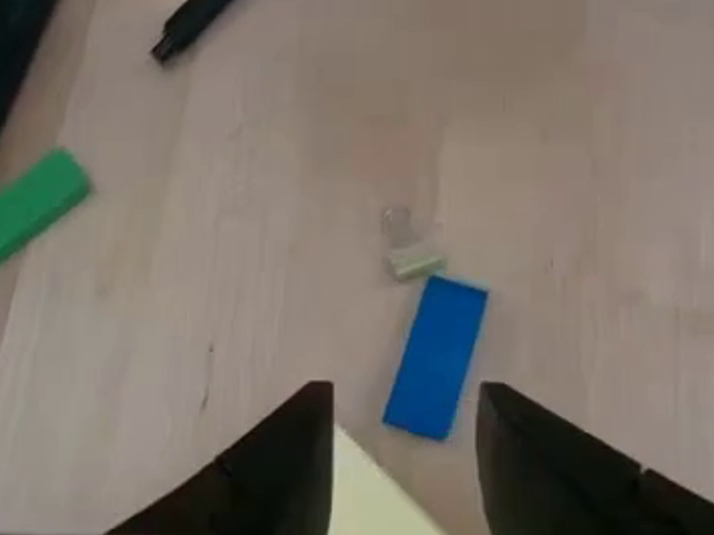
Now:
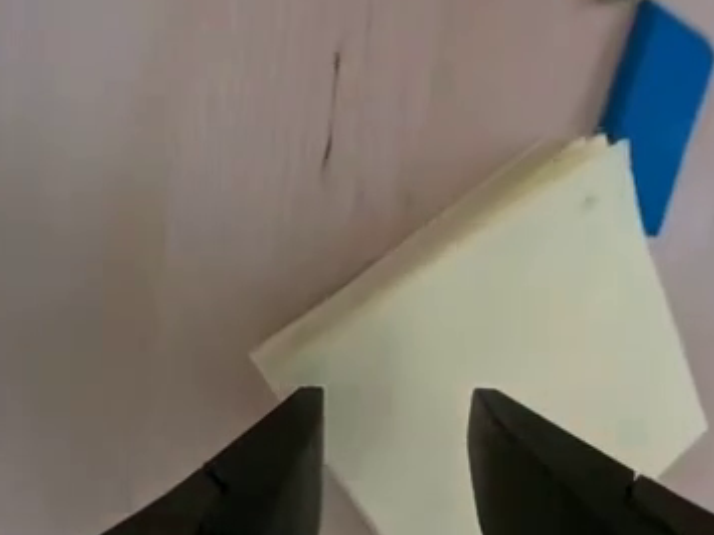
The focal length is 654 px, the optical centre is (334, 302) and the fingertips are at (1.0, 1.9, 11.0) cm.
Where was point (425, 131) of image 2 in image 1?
[268, 382]
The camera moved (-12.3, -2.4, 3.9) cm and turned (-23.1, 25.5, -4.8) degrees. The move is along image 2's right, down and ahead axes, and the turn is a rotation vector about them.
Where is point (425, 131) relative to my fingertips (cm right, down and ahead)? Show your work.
Same point in image 1: (268, 382)
Lens distortion: small
Corrected for the turn = (268, 382) rotated by (23.1, -25.5, 4.8) degrees = (-73, 77)
Disparity in x = -73 - 425 = -498 px
Pixels from centre = -73 - 334 = -407 px
Depth = (focal length · move right - pixels from centre · move ahead) / disparity = (654 · (-12.3) - (-407) · 3.9) / (-498) = (-8044.2 - (-1587.3)) / (-498) = -6456.9 / (-498) = 13.0 cm
Right of the camera = (x - centre x) · depth / focal length = (425 - 334) · 13.0 / 654 = 1.8 cm
Down from the camera = (y - centre y) · depth / focal length = (131 - 302) · 13.0 / 654 = -3.4 cm
From the fingertips = (right, down, depth) - fingertips = (1.8, -3.4, 13.0) - (1.0, 1.9, 11.0) = (0.8, -5.3, 2.0) cm
Between the fingers? no
